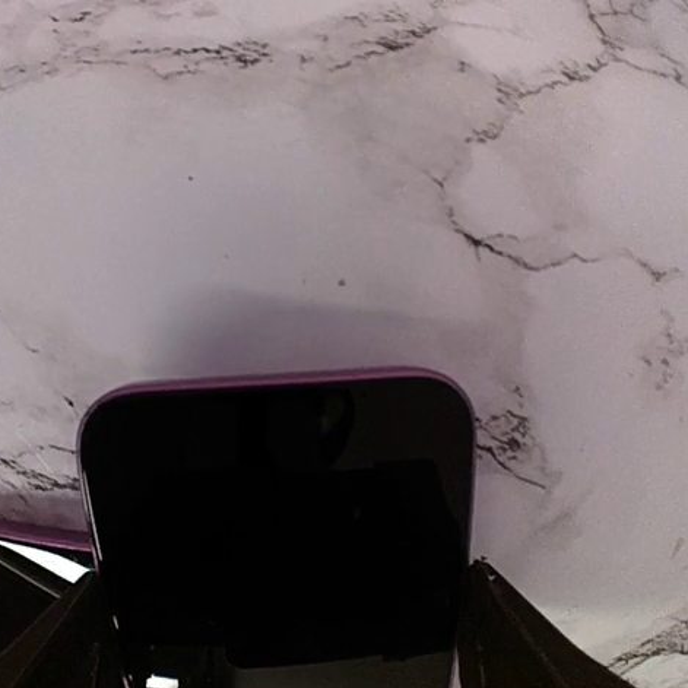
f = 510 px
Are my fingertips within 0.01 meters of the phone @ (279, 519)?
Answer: nope
